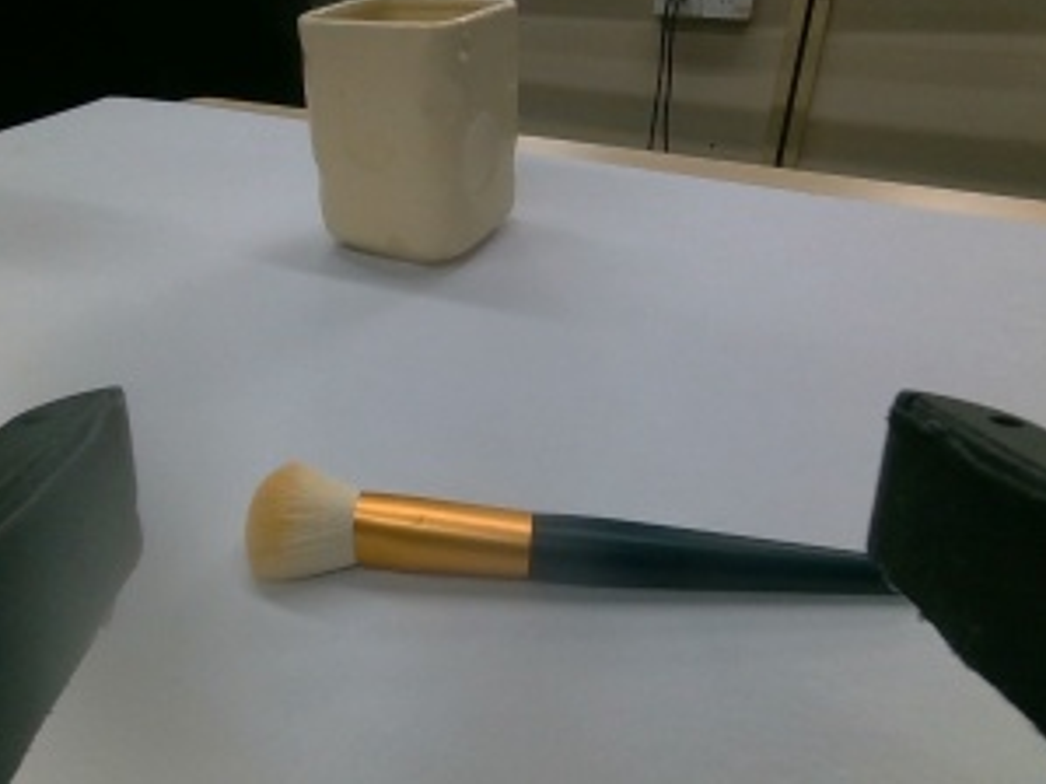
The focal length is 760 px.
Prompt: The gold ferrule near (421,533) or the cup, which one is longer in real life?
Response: cup

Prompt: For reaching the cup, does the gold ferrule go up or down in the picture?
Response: up

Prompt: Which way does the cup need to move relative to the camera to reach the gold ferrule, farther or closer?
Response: closer

